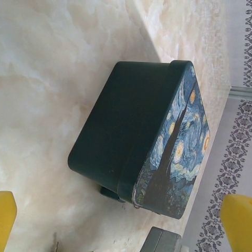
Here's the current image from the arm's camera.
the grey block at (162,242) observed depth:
14.9 cm.
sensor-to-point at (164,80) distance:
17.4 cm.
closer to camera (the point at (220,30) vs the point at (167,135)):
The point at (167,135).
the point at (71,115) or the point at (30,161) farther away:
The point at (71,115).
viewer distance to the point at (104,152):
17.1 cm.
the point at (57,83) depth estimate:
16.0 cm.
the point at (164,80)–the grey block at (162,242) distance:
12.5 cm.
